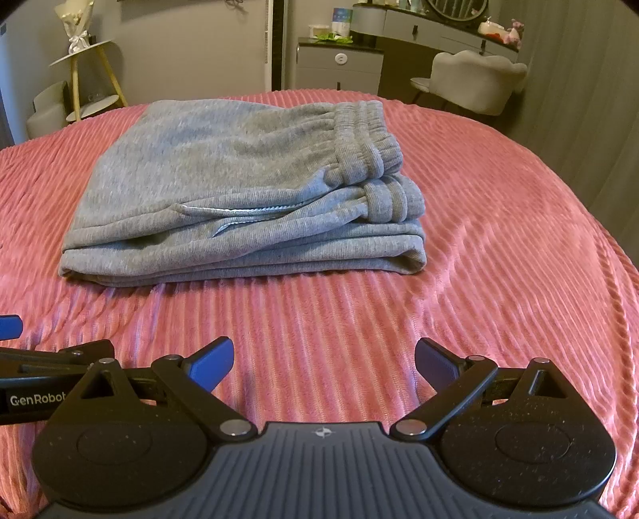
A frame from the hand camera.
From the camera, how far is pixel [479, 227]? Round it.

From the look of it, pixel [479, 227] is 0.31 metres from the camera.

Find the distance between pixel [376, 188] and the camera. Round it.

In camera coordinates, pixel [376, 188] has a depth of 0.24 metres.

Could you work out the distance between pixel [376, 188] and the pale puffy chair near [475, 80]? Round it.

The segment joining pixel [376, 188] and the pale puffy chair near [475, 80] has a length of 1.33 metres.

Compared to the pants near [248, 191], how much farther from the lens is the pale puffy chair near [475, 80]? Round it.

How much farther the pale puffy chair near [475, 80] is than the pants near [248, 191] from the camera: 0.84 metres.

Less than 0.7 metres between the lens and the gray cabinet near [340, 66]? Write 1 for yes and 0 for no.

0

